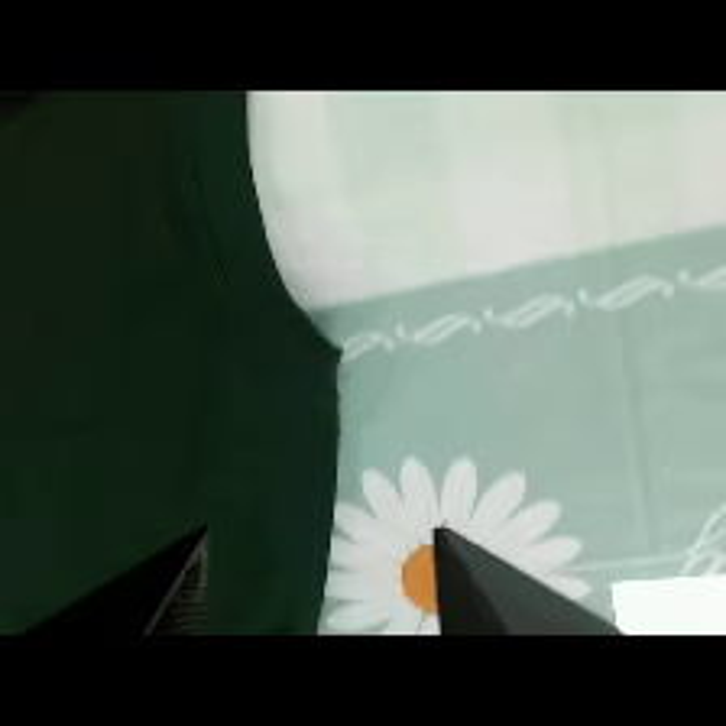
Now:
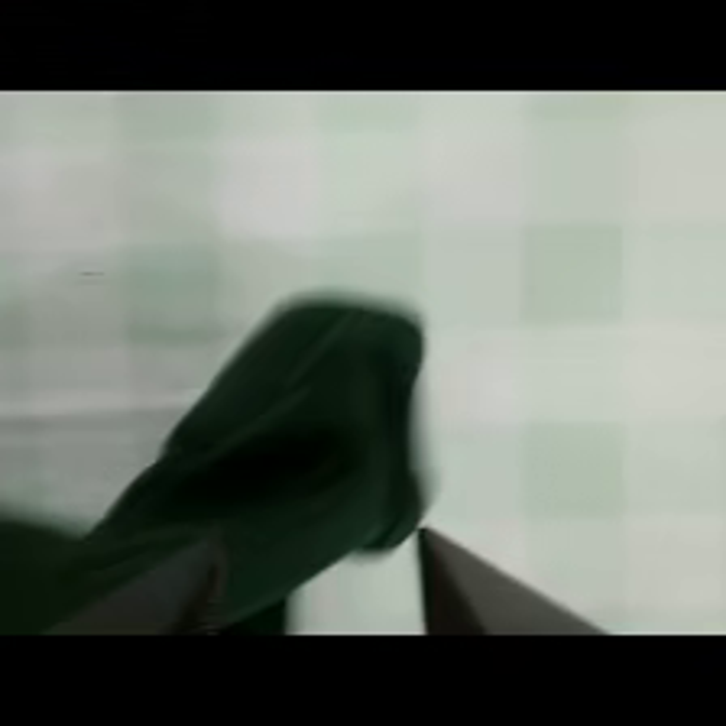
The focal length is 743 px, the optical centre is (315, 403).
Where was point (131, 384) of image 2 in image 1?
out of view
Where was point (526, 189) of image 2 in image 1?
out of view
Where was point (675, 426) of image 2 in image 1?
out of view
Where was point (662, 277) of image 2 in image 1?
out of view
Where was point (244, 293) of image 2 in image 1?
out of view
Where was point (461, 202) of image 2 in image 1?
out of view
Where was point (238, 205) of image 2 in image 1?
out of view
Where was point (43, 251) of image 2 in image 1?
out of view
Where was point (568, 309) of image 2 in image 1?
out of view
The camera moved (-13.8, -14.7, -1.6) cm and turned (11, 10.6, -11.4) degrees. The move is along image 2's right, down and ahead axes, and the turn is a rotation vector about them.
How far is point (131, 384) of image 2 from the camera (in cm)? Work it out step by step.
Match in image 1: out of view, so can't triangulate
Depth ≈ 32.9 cm
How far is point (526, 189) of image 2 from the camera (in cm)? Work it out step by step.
Match in image 1: out of view, so can't triangulate
Depth ≈ 32.1 cm
